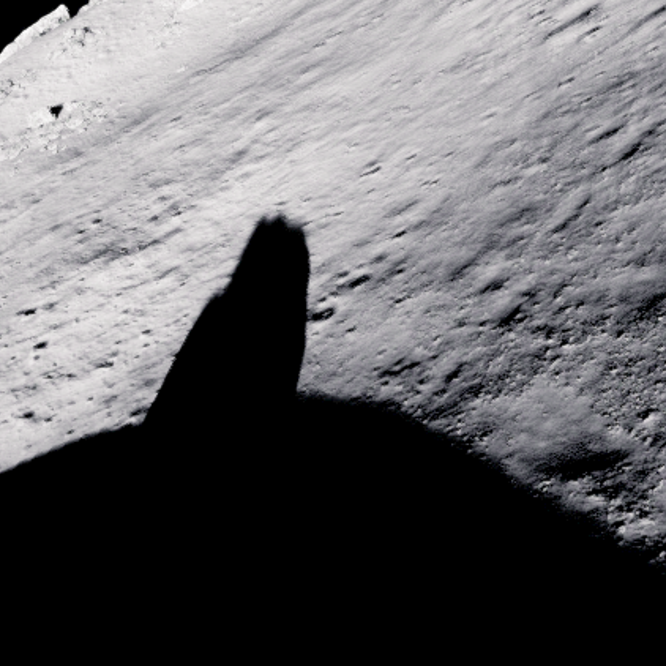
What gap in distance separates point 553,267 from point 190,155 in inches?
916

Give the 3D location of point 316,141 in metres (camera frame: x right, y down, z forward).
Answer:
(-0.64, -8.07, 20.37)

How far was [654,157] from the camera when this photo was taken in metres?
8.47

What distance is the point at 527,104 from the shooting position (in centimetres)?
1270

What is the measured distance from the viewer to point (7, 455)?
16.9 meters

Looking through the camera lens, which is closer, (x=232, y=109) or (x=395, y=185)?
(x=395, y=185)

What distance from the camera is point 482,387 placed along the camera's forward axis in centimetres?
803

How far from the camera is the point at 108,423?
15.3m

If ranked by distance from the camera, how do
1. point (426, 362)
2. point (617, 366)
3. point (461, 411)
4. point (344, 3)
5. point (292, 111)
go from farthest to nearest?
point (344, 3)
point (292, 111)
point (426, 362)
point (461, 411)
point (617, 366)

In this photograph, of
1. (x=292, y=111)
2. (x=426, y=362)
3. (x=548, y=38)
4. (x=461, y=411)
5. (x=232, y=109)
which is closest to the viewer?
(x=461, y=411)

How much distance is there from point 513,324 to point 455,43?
1473cm

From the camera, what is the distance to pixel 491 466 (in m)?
7.01

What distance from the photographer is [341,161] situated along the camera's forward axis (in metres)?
18.1

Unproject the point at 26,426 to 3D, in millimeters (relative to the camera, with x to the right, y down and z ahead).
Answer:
(-9839, 2888, 17602)

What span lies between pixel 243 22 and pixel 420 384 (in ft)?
152

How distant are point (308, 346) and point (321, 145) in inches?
424

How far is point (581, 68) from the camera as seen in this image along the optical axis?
12.0 metres

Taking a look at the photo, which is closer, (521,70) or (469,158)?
(469,158)

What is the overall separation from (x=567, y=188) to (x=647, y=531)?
6.83 m

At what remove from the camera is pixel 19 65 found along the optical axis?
53.7m

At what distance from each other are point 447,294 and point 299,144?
13.8 metres

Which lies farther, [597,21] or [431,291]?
[597,21]

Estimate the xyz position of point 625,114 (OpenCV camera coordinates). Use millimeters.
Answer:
(6197, -4616, 9766)
